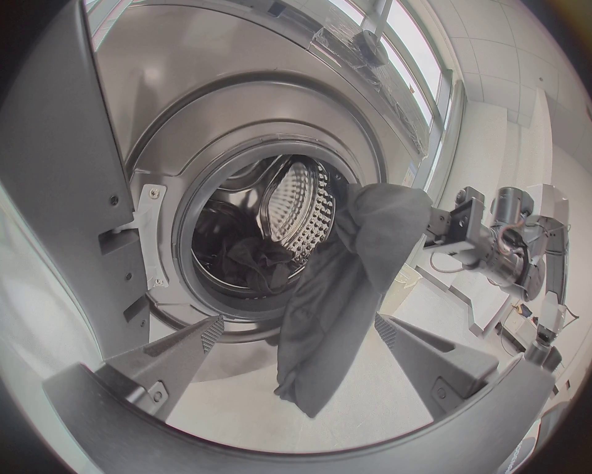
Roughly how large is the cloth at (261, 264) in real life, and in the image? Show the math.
Actual size ≈ 17.7 cm
Edges: (219, 251), (289, 274)
Size in the image = √((289 − 219)² + (274 − 251)²) = 74 px
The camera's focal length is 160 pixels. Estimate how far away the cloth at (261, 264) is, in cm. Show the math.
Depth = focal length × actual size ÷ size in the image = 160 × 17.7 ÷ 74 = 38.3 cm
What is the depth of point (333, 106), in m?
0.167
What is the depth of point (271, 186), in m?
0.467
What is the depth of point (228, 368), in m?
0.322
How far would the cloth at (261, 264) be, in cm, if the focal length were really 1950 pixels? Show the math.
Depth = focal length × actual size ÷ size in the image = 1950 × 17.7 ÷ 74 = 466.4 cm
